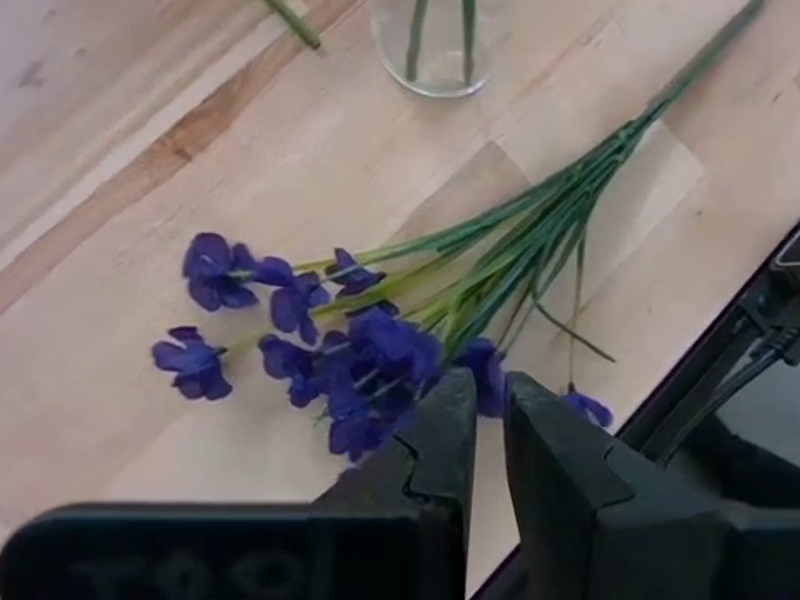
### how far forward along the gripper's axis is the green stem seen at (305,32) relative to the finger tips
That'd be 6.3 in.

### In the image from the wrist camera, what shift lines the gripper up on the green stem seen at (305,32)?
The move is 2.8 in to the left and 3.4 in up.

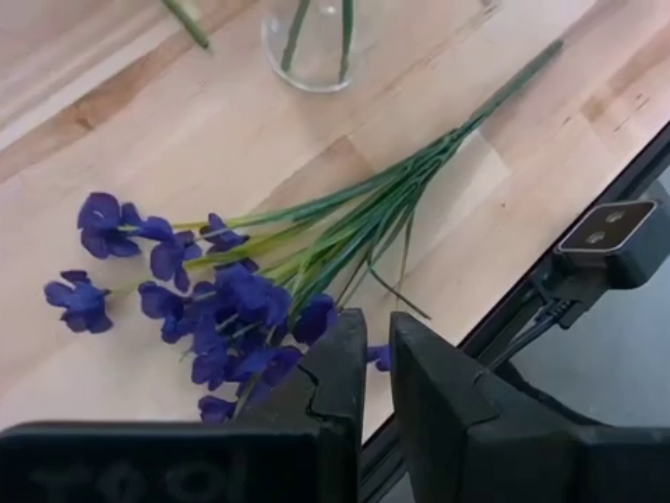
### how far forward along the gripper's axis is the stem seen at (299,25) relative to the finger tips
That'd be 7.0 in.

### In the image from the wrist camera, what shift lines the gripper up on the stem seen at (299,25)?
The move is 1.3 in to the left and 3.5 in up.

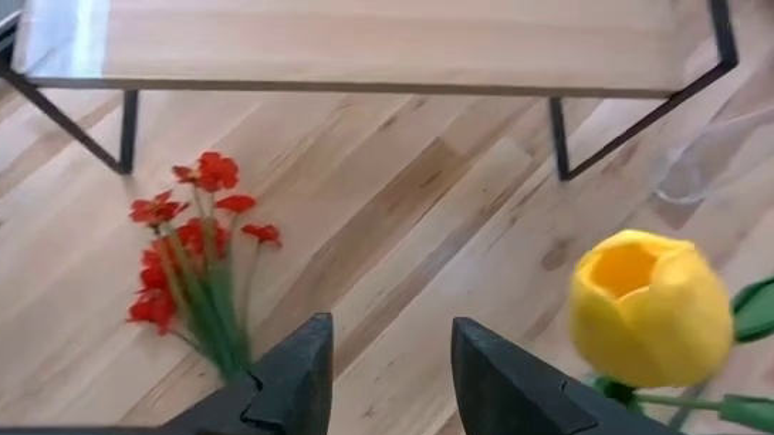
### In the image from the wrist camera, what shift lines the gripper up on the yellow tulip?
The move is 2.0 in to the right and 0.5 in up.

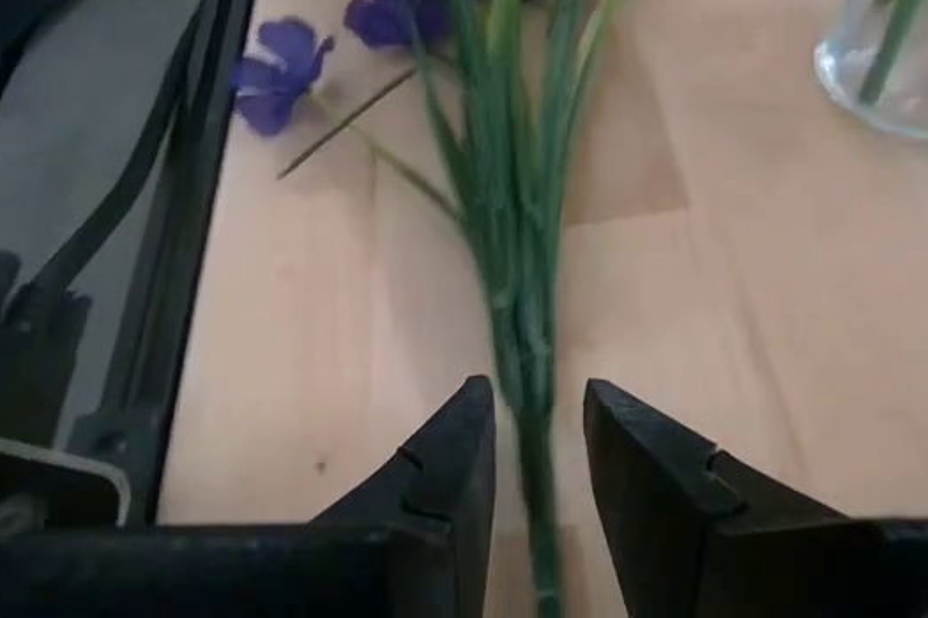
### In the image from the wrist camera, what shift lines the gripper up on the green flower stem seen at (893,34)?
The move is 3.4 in to the right and 2.7 in up.

